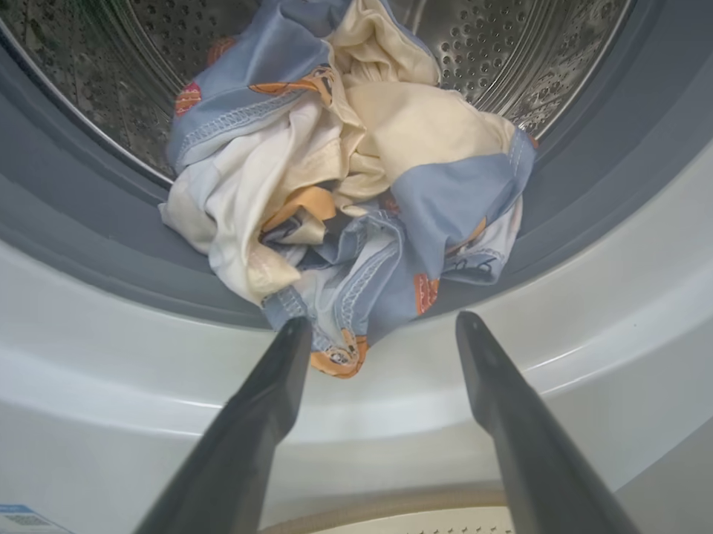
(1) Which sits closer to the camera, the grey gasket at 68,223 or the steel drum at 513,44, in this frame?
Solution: grey gasket
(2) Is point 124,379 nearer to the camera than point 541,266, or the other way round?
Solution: point 541,266
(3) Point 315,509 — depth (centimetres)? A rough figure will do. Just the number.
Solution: 28
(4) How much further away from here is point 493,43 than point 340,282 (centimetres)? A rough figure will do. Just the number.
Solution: 23
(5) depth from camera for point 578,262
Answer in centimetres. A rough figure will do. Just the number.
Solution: 16
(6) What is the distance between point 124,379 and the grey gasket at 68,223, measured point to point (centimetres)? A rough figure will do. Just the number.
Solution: 8
